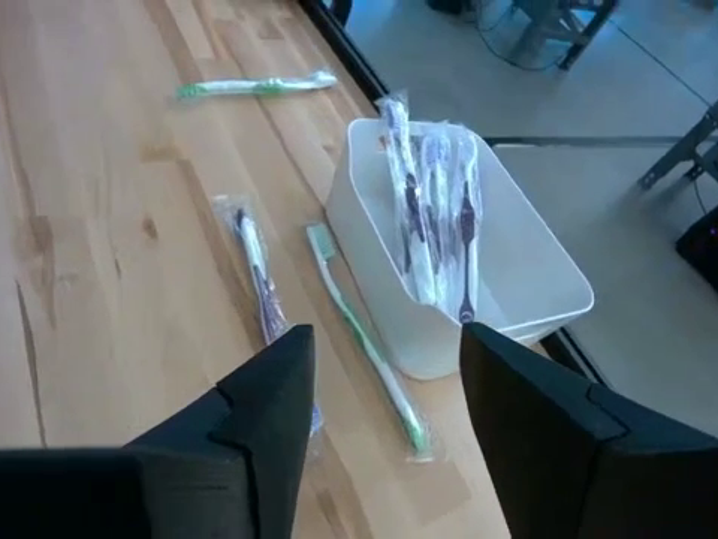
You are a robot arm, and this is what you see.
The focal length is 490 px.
Distance from camera: which is greater, the spot at (94, 354) or the spot at (241, 422)?

The spot at (94, 354).

Q: distance between the spot at (51, 192) and the spot at (72, 244)?

48 mm.

Looking at this photo, would you say the spot at (51, 192) is nearer to the camera than the spot at (162, 92)?

Yes.

In this picture, how far from the camera is the spot at (540, 89)?

3080 mm.

